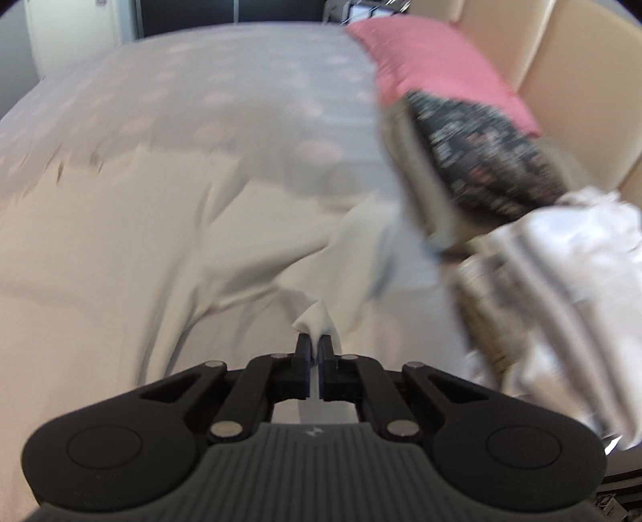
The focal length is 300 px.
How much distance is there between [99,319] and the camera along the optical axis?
0.24 meters

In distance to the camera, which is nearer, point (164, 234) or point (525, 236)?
point (525, 236)

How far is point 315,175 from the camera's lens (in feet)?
1.32

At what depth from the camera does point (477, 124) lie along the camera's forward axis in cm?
37.2

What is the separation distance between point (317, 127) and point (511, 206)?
34.0 centimetres

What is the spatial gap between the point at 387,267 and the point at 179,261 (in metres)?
0.23

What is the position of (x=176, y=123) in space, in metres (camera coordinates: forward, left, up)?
(0.460, 0.253, 0.269)

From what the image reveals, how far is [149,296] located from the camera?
26.7 cm

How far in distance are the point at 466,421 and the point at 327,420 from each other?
0.20 m

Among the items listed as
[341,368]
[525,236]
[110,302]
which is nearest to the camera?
[341,368]

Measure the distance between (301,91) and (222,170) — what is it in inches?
12.58

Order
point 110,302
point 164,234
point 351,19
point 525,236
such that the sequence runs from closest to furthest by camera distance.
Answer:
point 525,236 → point 110,302 → point 164,234 → point 351,19

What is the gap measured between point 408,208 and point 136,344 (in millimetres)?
361

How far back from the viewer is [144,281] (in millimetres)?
276

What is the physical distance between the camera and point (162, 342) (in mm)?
246

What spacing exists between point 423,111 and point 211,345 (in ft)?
1.30

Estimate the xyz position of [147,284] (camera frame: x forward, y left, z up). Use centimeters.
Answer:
(27.4, 17.2, -1.3)

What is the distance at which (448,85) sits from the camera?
0.54m

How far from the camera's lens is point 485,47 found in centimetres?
73.8

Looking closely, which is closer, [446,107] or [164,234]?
[164,234]

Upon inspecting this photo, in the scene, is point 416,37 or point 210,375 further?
point 416,37

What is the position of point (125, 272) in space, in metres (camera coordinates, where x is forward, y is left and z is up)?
(0.278, 0.205, -0.001)

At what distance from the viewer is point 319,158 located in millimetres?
428
